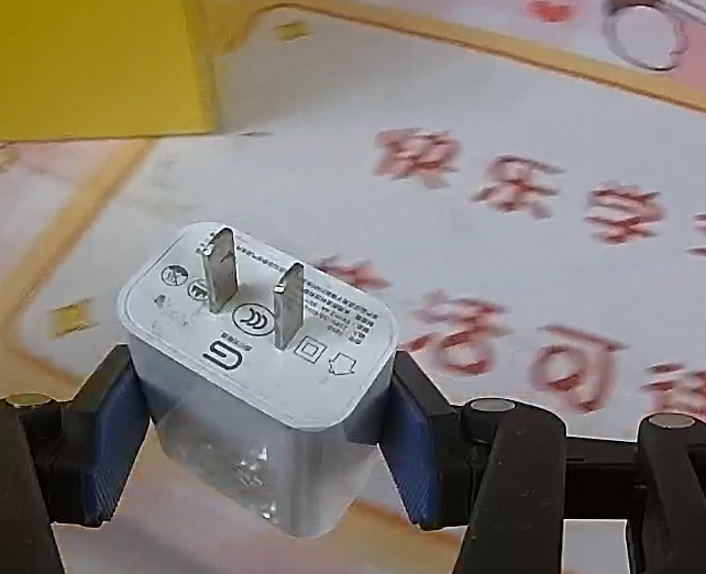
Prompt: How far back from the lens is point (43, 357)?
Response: Point (43, 357) sits about 23.7 centimetres away.

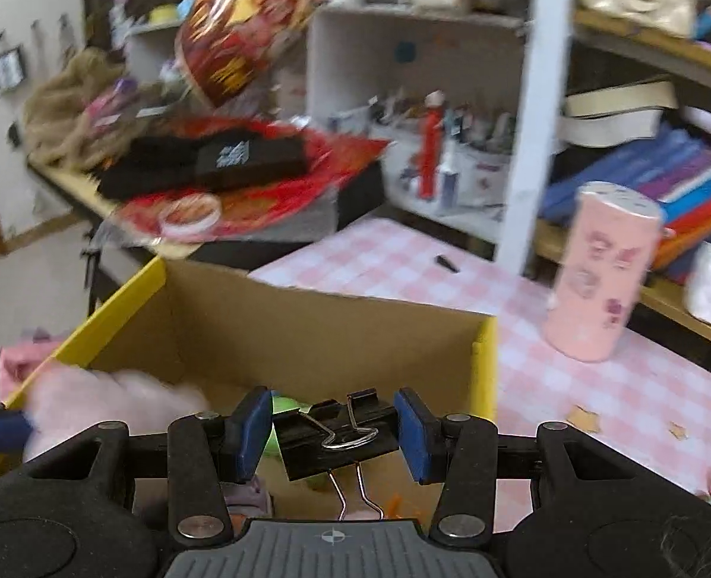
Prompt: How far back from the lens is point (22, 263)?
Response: Point (22, 263) sits about 183.1 centimetres away.

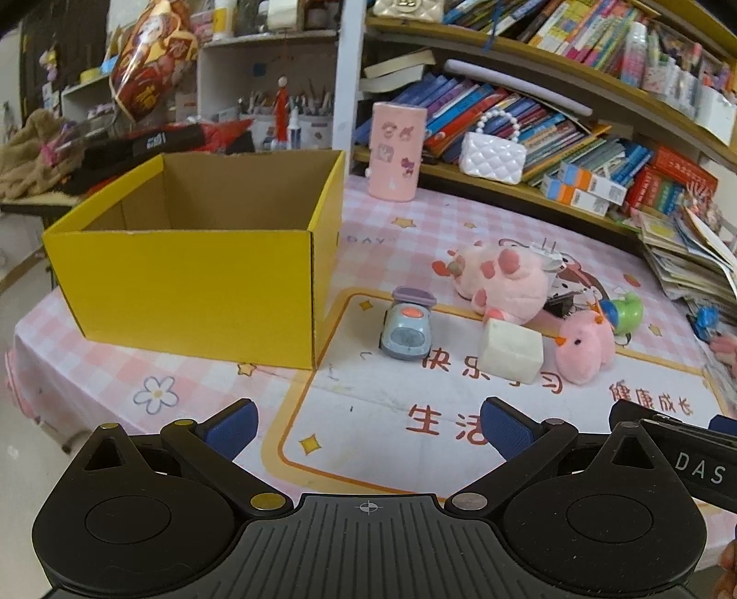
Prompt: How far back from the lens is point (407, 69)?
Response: Point (407, 69) sits about 52.9 centimetres away.

